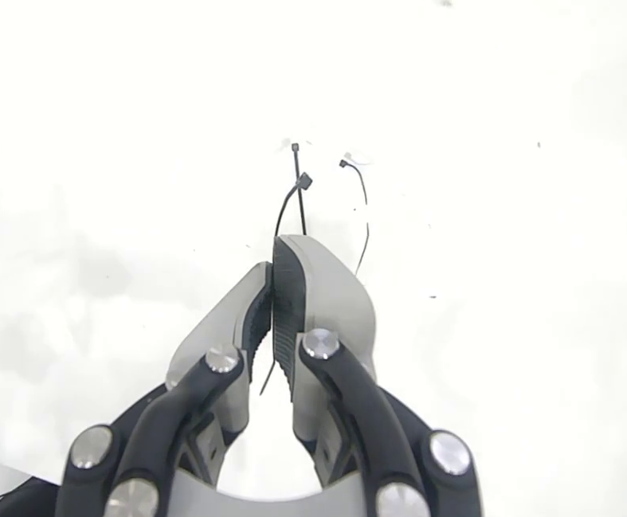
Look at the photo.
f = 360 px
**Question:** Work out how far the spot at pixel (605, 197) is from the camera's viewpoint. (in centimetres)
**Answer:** The camera is 23.1 centimetres from the spot at pixel (605, 197).

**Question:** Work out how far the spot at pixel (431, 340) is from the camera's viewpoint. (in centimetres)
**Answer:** The camera is 24.6 centimetres from the spot at pixel (431, 340).

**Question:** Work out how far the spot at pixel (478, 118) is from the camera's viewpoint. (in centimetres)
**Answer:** The camera is 23.3 centimetres from the spot at pixel (478, 118).

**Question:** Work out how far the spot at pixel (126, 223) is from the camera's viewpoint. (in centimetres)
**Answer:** The camera is 25.8 centimetres from the spot at pixel (126, 223).

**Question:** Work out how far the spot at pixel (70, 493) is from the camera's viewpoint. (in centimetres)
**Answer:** The camera is 5.8 centimetres from the spot at pixel (70, 493).

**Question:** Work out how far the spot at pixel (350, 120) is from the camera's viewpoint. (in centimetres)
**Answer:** The camera is 23.8 centimetres from the spot at pixel (350, 120).

